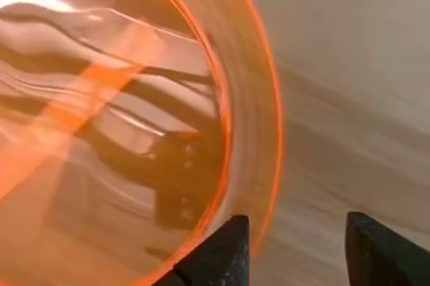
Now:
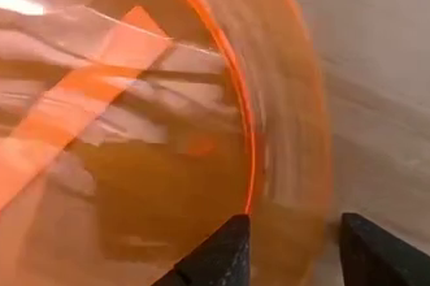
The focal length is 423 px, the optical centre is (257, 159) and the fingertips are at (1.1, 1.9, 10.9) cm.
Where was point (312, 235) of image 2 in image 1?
[268, 201]
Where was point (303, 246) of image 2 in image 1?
[261, 210]
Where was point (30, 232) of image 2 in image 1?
[50, 196]
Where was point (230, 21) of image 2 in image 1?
[212, 30]
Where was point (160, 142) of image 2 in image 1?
[152, 129]
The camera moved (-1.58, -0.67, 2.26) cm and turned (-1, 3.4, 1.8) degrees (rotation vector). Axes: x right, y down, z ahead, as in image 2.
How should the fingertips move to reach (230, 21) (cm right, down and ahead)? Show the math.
In image 1: (212, 30)
Lens distortion: small
Corrected for the turn = (212, 30) rotated by (1, -3.4, -1.8) degrees = (182, 23)
Disparity in x = 182 - 230 = -48 px
Pixels from centre = 182 - 257 = -75 px
Depth = (focal length * move right - pixels from centre * move ahead) / disparity = (423 * (-1.58) - (-75) * 2.26) / (-48) = (-668.34 - (-169.5)) / (-48) = -498.84 / (-48) = 10.4 cm
Right of the camera = (x - centre x) * depth / focal length = (230 - 257) * 10.4 / 423 = -0.7 cm
Down from the camera = (y - centre y) * depth / focal length = (21 - 159) * 10.4 / 423 = -3.4 cm
Offset = (right, down, depth) - fingertips = (-0.7, -3.4, 10.4) - (1.1, 1.9, 10.9) = (-1.8, -5.3, -0.5) cm
Between the fingers? no
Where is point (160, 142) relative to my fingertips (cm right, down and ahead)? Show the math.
In image 1: (152, 129)
Lens distortion: small
Corrected for the turn = (152, 129) rotated by (1, -3.4, -1.8) degrees = (124, 125)
Disparity in x = 124 - 160 = -36 px
Pixels from centre = 124 - 257 = -133 px
Depth = (focal length * move right - pixels from centre * move ahead) / disparity = (423 * (-1.58) - (-133) * 2.26) / (-36) = (-668.34 - (-300.58)) / (-36) = -367.76 / (-36) = 10.2 cm
Right of the camera = (x - centre x) * depth / focal length = (160 - 257) * 10.2 / 423 = -2.3 cm
Down from the camera = (y - centre y) * depth / focal length = (142 - 159) * 10.2 / 423 = -0.4 cm
Offset = (right, down, depth) - fingertips = (-2.3, -0.4, 10.2) - (1.1, 1.9, 10.9) = (-3.4, -2.3, -0.7) cm
Between the fingers? no
